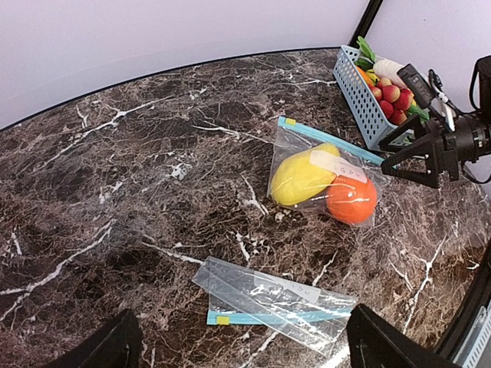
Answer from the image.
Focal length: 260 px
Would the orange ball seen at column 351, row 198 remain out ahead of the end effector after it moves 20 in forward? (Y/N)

N

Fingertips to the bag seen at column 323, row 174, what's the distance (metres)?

0.277 m

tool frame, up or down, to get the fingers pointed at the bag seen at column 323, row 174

Down

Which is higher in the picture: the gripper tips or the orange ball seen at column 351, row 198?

The orange ball seen at column 351, row 198

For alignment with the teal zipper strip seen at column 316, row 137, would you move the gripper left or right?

Right

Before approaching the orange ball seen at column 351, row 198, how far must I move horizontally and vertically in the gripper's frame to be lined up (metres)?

Right by 0.150 m, then down by 0.067 m

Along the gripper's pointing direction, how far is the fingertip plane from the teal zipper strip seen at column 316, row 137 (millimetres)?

313 mm

